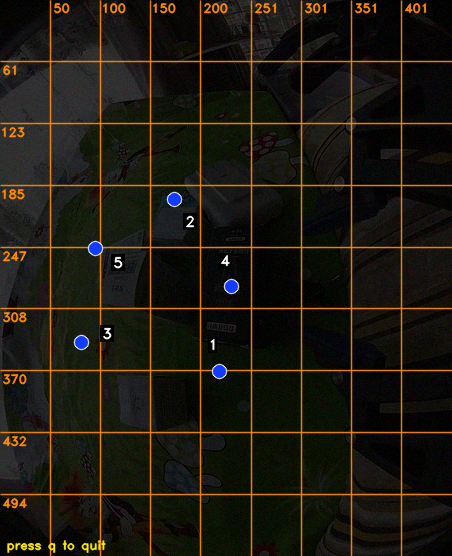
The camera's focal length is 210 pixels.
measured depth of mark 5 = 27.3 cm
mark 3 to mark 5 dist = 14.3 cm
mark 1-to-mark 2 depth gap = 4.4 cm
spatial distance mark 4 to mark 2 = 12.5 cm
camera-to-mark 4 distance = 13.6 cm
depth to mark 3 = 22.0 cm
